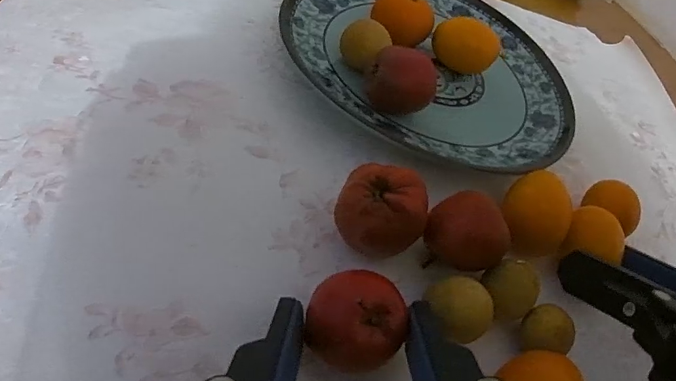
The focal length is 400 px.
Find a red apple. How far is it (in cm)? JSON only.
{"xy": [357, 317], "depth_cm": 10.5}
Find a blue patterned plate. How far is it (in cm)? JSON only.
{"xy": [524, 127], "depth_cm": 20.3}
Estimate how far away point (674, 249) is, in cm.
19.9
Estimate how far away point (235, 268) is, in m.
0.131
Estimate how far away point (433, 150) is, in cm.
16.6
